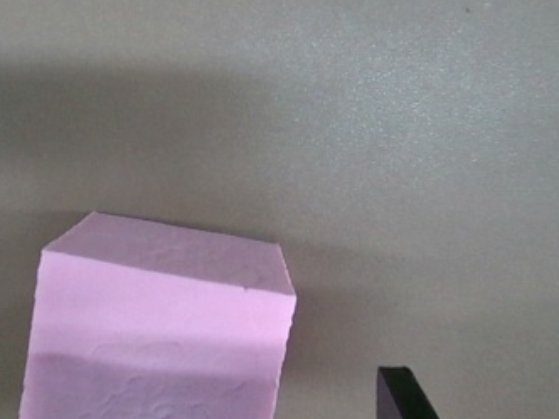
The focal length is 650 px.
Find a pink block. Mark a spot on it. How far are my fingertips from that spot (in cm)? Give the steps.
Where the fingertips would meet: pixel (185, 381), depth ≈ 16.4 cm
Pink block: pixel (162, 322), depth ≈ 15.8 cm
Forward = object depth - fingertip depth = 15.8 - 16.4 = -0.6 cm
Right of the fingertips ≈ -0.5 cm
Down from the fingertips ≈ -1.7 cm
Total distance = √(forward² + right² + down²) = √((-0.6)² + (-0.5)² + (-1.7)²) = 1.9 cm
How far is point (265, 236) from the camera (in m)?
0.214
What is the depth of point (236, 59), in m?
0.210
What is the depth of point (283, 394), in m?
0.217
